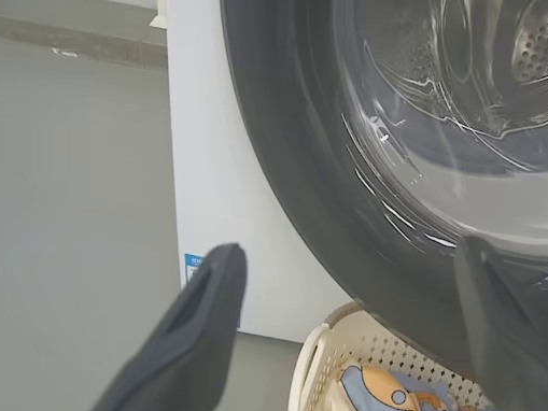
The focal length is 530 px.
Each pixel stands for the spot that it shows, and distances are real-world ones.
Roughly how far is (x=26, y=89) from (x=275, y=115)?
0.953 metres

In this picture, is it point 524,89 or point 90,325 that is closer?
point 524,89

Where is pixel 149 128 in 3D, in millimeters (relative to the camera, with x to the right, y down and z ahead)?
(-249, -157, 1123)

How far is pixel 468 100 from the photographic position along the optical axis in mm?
483

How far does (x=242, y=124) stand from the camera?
50.8 cm

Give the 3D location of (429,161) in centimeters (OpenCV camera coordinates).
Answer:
(15.3, -4.3, 51.7)

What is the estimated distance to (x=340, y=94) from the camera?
0.471 metres

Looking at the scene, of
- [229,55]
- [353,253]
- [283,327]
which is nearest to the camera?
[229,55]

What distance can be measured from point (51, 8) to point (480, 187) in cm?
126.8

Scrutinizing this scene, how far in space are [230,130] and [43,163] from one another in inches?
24.01

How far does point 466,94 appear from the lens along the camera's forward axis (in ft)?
1.576

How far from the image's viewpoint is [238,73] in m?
0.449

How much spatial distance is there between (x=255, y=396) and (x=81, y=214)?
42.6 centimetres

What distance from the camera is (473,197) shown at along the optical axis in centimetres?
52.8

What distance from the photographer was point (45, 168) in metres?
0.998

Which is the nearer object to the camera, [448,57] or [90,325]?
[448,57]

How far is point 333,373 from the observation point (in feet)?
1.827

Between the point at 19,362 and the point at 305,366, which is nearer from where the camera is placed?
the point at 305,366

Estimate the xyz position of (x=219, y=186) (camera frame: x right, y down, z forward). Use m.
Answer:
(-0.055, -0.020, 0.559)

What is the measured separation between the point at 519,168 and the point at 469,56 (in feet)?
0.415

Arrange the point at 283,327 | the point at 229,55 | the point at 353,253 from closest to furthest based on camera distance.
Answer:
1. the point at 229,55
2. the point at 353,253
3. the point at 283,327

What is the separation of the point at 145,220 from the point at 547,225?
60.6 cm

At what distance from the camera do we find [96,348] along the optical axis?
2.267 ft
